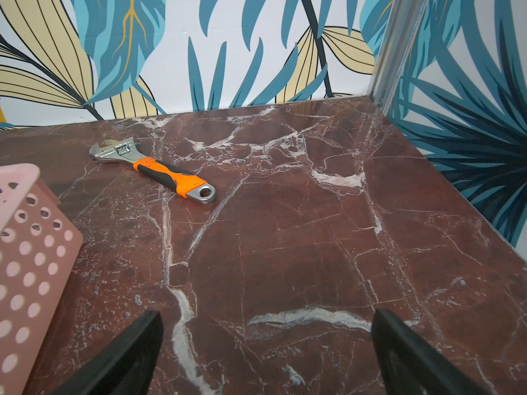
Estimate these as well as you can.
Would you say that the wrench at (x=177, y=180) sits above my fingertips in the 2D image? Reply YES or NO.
YES

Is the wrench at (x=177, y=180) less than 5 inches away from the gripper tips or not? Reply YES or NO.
NO

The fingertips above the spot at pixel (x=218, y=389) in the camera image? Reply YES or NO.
YES

